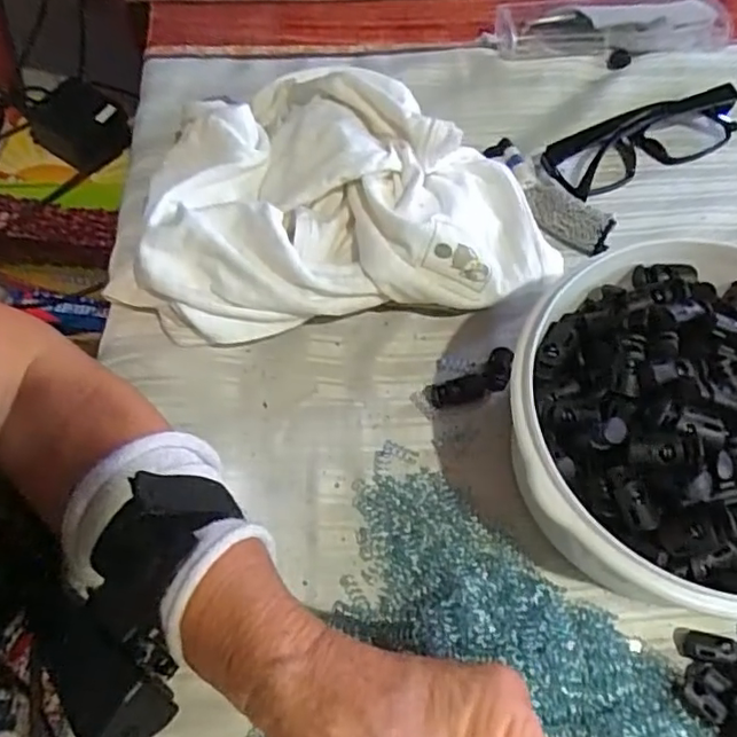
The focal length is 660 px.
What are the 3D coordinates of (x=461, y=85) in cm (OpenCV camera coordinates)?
(6.4, -19.3, 45.3)

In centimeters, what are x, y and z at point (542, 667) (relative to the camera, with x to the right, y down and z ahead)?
(7.2, 12.4, 26.9)

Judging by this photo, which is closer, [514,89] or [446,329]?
[446,329]

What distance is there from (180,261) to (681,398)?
238 mm

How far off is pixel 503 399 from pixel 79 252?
66.5cm

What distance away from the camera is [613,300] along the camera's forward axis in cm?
30.1

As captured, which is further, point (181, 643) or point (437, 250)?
point (437, 250)

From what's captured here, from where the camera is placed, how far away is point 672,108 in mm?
419

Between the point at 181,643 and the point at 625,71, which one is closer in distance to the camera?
the point at 181,643

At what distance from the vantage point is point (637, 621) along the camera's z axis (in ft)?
0.962

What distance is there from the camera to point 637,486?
0.842ft

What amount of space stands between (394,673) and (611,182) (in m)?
0.327

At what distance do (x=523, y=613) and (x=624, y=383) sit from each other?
0.354 feet

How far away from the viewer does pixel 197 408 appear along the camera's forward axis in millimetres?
338

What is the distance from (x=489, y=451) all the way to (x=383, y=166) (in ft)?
0.518

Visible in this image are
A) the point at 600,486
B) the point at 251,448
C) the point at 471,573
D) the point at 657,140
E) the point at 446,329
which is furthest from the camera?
the point at 657,140

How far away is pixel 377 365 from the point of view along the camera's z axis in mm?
356

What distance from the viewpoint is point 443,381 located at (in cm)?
34.9

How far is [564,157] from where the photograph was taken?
0.406m

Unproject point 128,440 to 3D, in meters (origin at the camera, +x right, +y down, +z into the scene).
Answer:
(-0.097, 0.030, 0.272)

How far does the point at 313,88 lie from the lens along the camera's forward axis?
39.3 centimetres

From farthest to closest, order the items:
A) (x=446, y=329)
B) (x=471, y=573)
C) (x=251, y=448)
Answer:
(x=446, y=329), (x=251, y=448), (x=471, y=573)

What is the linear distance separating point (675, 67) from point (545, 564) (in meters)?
0.352
